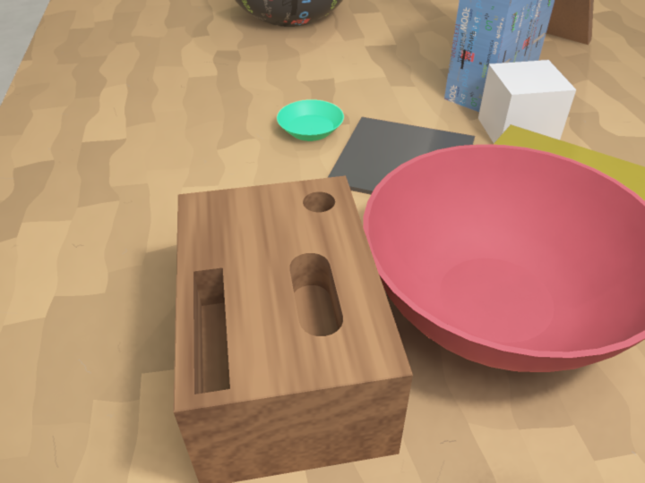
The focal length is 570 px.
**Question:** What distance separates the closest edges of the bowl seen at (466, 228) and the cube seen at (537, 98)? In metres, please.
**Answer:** 0.081

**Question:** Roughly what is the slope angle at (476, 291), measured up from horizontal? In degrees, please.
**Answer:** 0

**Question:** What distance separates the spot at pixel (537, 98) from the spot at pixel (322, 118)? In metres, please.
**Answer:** 0.170

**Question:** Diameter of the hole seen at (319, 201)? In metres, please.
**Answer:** 0.017

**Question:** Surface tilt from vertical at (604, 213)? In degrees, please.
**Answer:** 25

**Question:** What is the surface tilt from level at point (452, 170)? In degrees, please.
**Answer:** 68

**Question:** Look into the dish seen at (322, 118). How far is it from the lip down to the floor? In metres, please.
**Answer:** 0.010

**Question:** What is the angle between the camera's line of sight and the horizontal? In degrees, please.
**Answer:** 43

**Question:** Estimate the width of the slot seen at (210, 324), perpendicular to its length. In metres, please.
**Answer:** 0.014

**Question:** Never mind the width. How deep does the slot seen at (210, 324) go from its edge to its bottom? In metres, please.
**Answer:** 0.025

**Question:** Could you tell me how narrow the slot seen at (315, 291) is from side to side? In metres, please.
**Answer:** 0.019

